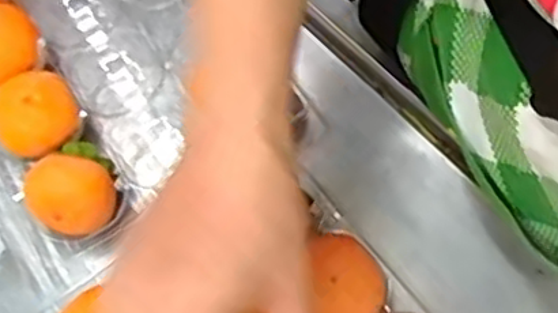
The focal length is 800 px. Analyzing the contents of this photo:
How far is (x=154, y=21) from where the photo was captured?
0.502m

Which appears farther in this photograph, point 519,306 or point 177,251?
point 519,306

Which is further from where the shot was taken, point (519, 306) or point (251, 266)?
point (519, 306)

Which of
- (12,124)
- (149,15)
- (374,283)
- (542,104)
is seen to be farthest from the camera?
(149,15)

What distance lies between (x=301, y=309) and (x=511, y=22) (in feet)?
0.468

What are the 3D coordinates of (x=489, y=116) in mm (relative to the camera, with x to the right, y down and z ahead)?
(89, -17, 334)

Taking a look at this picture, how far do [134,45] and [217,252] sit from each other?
0.230 metres

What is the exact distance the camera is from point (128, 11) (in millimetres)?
505

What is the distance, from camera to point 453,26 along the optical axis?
0.350 meters

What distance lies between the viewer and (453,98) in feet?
1.182

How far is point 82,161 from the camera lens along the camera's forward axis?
1.451 feet

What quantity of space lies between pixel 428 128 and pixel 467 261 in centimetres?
8.1

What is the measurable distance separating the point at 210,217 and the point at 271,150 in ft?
0.115

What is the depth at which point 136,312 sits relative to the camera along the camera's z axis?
313 mm

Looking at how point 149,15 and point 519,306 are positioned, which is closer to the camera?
point 519,306

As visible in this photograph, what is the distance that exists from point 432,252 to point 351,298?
7.7 centimetres

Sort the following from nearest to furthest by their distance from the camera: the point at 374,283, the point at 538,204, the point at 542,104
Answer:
1. the point at 542,104
2. the point at 538,204
3. the point at 374,283

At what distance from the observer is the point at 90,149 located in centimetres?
45.1

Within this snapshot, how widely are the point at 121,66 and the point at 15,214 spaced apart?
0.110 meters

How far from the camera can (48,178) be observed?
430 mm

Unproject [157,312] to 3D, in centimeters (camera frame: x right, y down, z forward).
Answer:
(-4.6, 5.9, 30.9)

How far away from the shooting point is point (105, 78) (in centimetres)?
50.8

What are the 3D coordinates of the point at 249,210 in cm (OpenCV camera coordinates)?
(-1.1, 2.1, 31.3)
